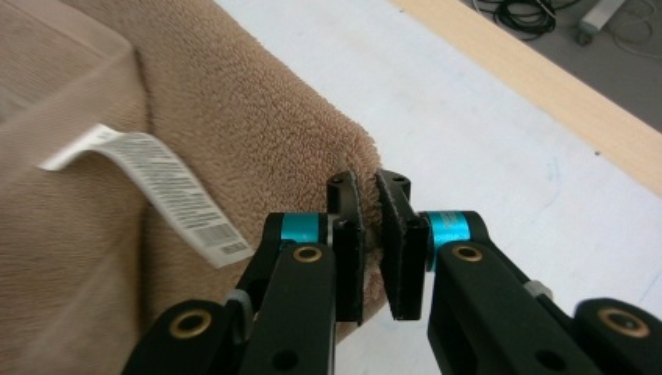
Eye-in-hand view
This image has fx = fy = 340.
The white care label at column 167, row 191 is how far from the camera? Its depth is about 15.2 centimeters.
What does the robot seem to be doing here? It seems to be gripping a brown towel by its edge or corner, perhaps to move or fold it.
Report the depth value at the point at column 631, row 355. I'd say 4.8 centimeters.
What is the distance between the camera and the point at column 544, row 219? The depth is 21.8 centimeters.
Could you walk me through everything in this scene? A black two-fingered gripper with shiny blue bands is pinching the edge of a fluffy brown towel, which has a printed white tag on it. The towel lies on a white surface bordered by a light wood-coloured strip. Beyond that, some cables are visible on a grey floor in the top right corner.
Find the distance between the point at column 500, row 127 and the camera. Roughly 25.1 centimeters.
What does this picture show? It shows a black gripper holding the edge of a brown towel over a white surface.
